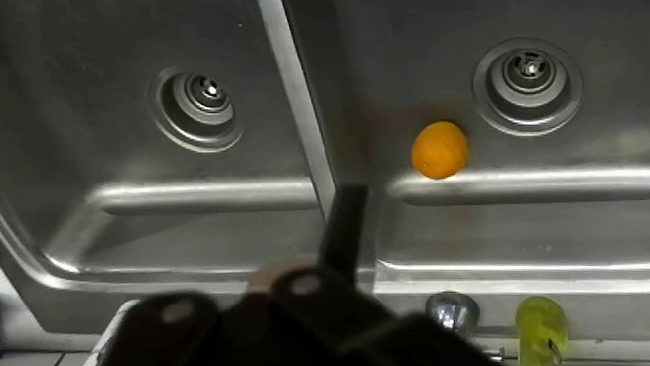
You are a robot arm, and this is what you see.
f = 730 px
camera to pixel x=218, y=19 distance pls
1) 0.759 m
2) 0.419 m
1)
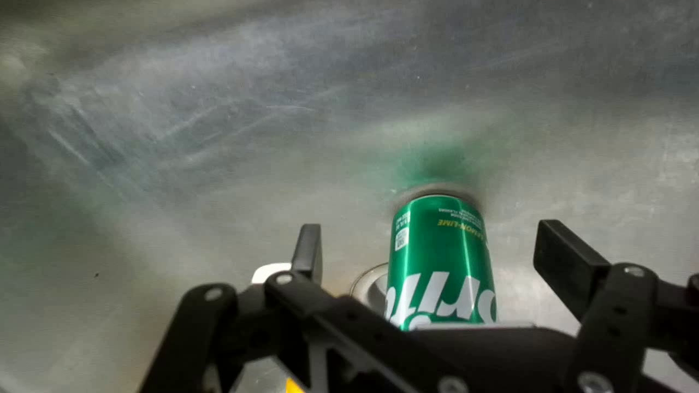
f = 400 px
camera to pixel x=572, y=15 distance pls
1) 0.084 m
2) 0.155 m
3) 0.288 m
2)
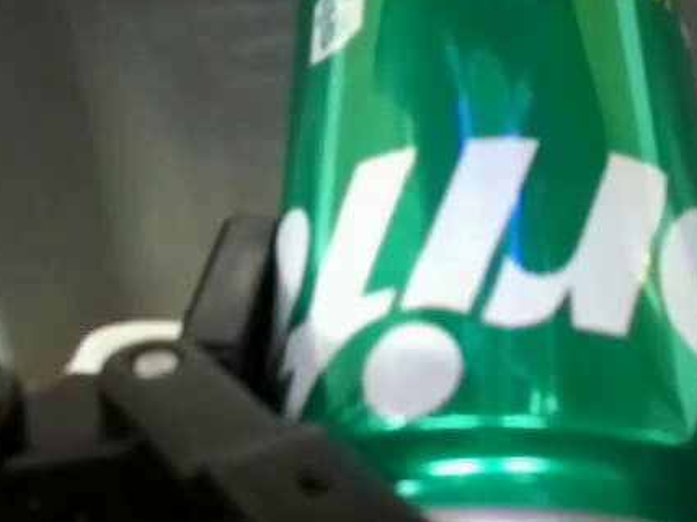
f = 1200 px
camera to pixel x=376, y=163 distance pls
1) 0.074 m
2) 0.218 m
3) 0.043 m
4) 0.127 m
4)
